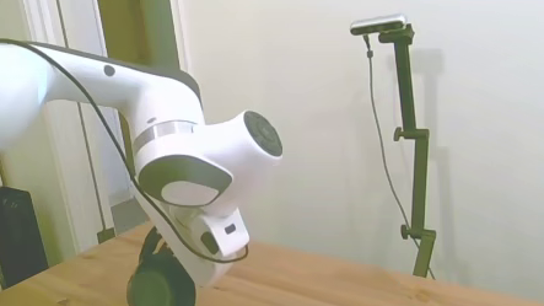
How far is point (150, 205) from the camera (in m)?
0.734
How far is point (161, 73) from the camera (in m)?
0.606
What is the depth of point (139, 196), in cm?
74.4
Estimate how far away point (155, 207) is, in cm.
72.7
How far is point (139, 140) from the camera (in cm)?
56.7
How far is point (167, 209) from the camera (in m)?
0.716
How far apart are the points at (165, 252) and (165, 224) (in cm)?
5.4
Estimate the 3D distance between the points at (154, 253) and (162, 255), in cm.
2.0
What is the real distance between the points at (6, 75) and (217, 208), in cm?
30.7
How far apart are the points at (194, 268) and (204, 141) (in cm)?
23.2
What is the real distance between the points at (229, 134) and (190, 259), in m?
0.229
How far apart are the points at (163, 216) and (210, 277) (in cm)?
11.4
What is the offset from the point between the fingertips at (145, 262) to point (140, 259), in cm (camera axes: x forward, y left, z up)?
-1.2, 0.6, 0.6
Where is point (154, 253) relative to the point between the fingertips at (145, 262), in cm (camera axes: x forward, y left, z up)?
-3.7, -2.0, 2.1
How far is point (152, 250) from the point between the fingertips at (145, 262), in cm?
5.0
